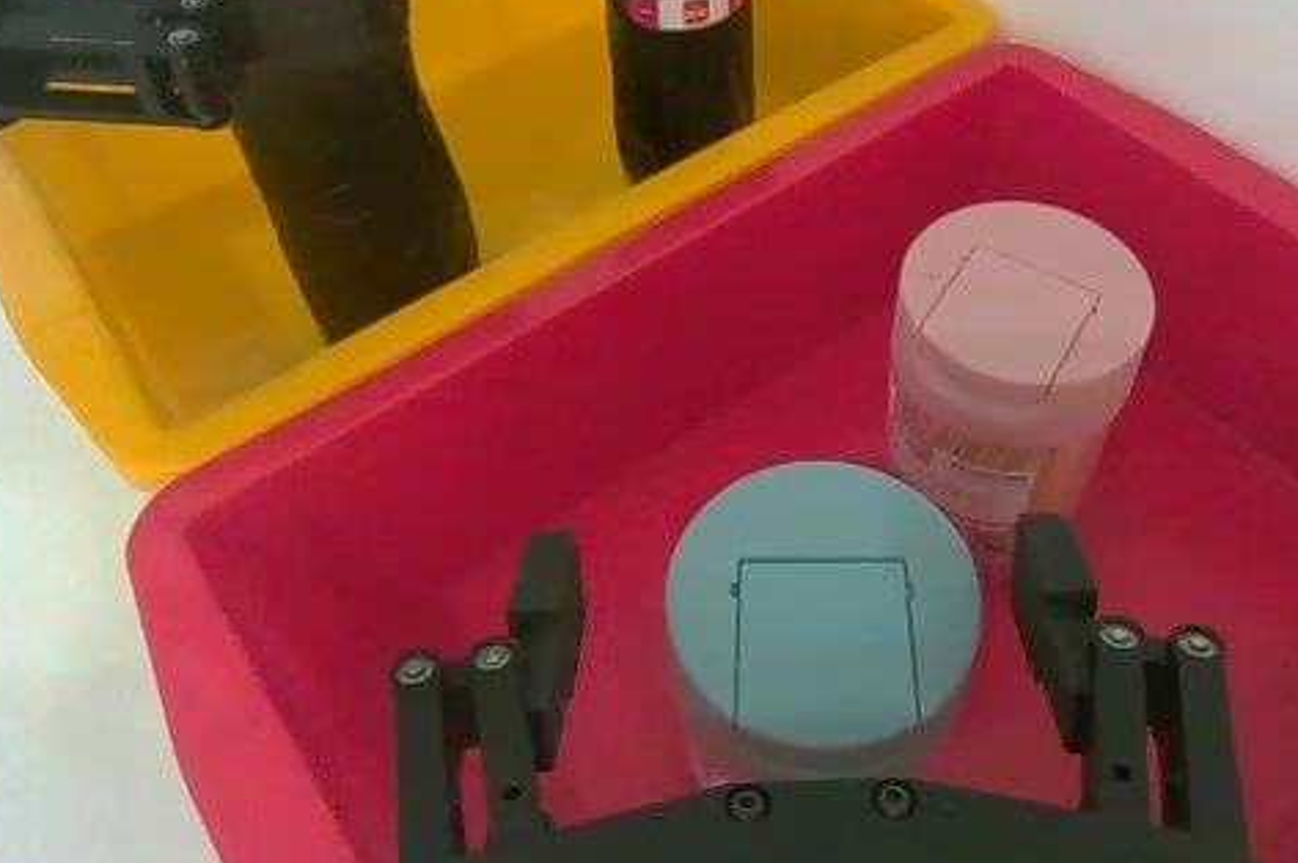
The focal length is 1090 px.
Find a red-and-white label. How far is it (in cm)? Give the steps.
Location: (683, 6)
Edges: (629, 18), (746, 0)
Apparent size = sqrt((746 - 629)^2 + (18 - 0)^2) = 118 px
Real size ≈ 3.2 cm
Distance = focal length * real size / apparent size = 1090 * 3.2 / 118 = 29.6 cm
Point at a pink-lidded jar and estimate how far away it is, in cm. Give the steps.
Location: (1021, 333)
Edges: (894, 320), (1109, 424)
Apparent size = sqrt((1109 - 894)^2 + (424 - 320)^2) = 239 px
Real size ≈ 4.6 cm
Distance = focal length * real size / apparent size = 1090 * 4.6 / 239 = 21.0 cm
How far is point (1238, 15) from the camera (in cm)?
24.6
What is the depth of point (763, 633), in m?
0.161
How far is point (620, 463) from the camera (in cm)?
27.1
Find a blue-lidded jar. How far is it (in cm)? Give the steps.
Location: (823, 625)
Edges: (666, 632), (981, 601)
Apparent size = sqrt((981 - 666)^2 + (632 - 601)^2) = 317 px
Real size ≈ 4.8 cm
Distance = focal length * real size / apparent size = 1090 * 4.8 / 317 = 16.5 cm
